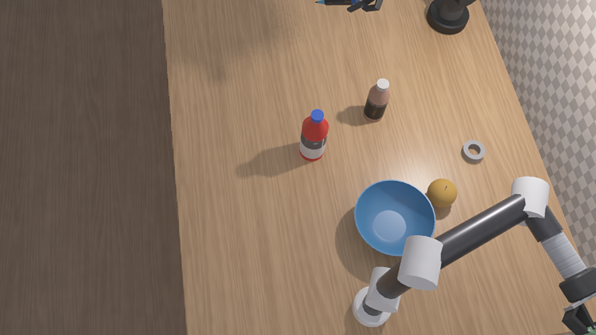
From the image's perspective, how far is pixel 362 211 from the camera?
1.33 meters

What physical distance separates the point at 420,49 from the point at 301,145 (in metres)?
0.48

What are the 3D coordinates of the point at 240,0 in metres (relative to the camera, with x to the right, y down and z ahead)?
(-0.166, -0.480, 1.623)

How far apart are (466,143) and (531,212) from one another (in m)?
0.47

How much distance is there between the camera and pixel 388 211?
1.35 metres

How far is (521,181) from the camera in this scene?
1015 millimetres

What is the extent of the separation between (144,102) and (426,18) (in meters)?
1.12

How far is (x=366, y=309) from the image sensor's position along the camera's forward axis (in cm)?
119.2

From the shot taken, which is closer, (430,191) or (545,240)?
(545,240)

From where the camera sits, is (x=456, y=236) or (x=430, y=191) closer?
(x=456, y=236)

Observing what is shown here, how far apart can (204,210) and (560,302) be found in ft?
2.77

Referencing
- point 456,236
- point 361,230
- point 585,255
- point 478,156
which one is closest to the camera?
point 456,236

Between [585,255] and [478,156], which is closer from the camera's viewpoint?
[478,156]

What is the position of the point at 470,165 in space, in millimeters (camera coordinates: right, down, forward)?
(437, -6, 1426)

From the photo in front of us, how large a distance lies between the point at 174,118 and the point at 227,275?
0.44 m

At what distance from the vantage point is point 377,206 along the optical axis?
135.2 cm

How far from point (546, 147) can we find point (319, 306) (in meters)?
0.88

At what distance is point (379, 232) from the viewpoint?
132.7cm

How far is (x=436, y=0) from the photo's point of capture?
161.8 cm

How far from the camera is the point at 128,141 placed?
208.6 cm

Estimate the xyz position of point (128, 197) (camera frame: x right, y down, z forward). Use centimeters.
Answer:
(-60.0, 10.7, 198.8)

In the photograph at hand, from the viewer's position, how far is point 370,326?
122.5cm

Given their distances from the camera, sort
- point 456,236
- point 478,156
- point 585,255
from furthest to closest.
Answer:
point 585,255
point 478,156
point 456,236
